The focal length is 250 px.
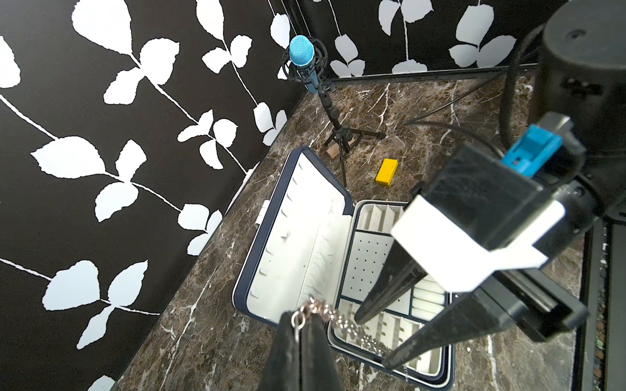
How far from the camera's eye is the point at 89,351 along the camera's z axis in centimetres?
53.5

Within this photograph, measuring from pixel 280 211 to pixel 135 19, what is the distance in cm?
49.4

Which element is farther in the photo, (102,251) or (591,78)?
(102,251)

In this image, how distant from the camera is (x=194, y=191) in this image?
65.8cm

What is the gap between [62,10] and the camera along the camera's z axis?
1.266 feet

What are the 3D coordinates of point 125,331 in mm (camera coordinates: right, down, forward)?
(-456, 307, 589)

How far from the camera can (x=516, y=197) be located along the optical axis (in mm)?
81

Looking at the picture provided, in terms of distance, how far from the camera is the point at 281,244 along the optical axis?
356 mm

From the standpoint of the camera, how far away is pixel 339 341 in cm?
37.1

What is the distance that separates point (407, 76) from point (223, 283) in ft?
2.467

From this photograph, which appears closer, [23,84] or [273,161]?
[23,84]

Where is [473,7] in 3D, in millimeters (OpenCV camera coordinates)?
(378, -417, 580)

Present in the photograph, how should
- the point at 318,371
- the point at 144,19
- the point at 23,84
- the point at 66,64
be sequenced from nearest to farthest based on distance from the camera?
the point at 318,371, the point at 23,84, the point at 66,64, the point at 144,19

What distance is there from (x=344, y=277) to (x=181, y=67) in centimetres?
57.4

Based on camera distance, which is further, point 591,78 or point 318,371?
point 591,78

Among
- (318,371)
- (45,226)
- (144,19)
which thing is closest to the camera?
(318,371)

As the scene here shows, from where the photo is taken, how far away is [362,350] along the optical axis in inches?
13.92

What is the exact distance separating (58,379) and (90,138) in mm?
473

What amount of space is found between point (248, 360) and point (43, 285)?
1.353 ft

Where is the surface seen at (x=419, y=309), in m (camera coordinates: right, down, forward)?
(0.144, 0.145, 0.352)

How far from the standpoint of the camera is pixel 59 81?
0.404 m

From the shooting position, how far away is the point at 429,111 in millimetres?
616

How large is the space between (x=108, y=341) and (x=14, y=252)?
27.6cm
